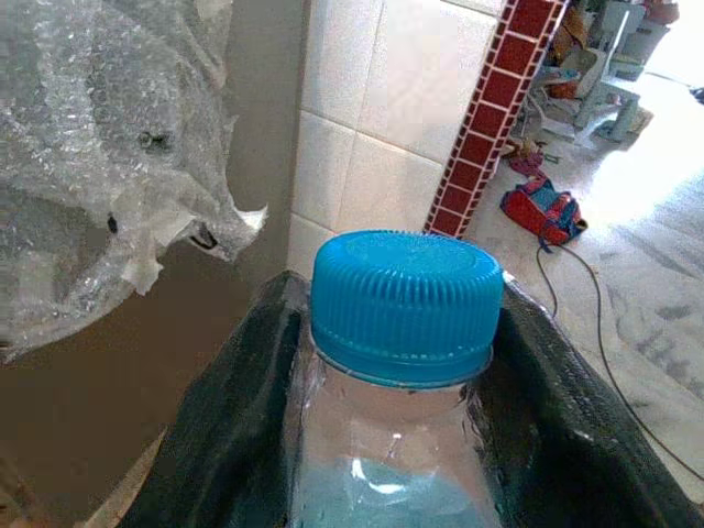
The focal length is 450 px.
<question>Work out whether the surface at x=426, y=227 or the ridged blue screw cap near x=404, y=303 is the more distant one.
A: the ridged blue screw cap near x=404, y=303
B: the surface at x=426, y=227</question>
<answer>B</answer>
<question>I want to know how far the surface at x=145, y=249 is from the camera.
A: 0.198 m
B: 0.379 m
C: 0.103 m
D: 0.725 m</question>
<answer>B</answer>
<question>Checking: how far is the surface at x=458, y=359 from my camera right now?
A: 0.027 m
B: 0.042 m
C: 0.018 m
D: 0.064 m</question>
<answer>D</answer>
